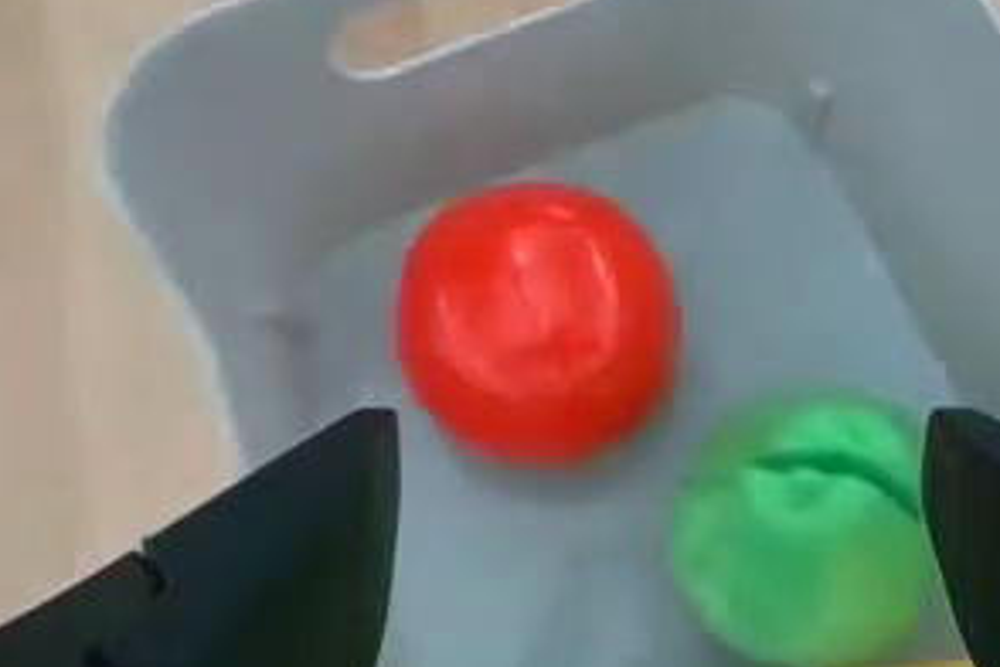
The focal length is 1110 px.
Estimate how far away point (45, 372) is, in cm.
24.3
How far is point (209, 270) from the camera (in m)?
0.205
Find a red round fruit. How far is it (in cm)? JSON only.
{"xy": [539, 297], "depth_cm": 19.3}
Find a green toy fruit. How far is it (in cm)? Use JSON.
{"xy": [804, 556], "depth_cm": 16.6}
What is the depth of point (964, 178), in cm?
20.0
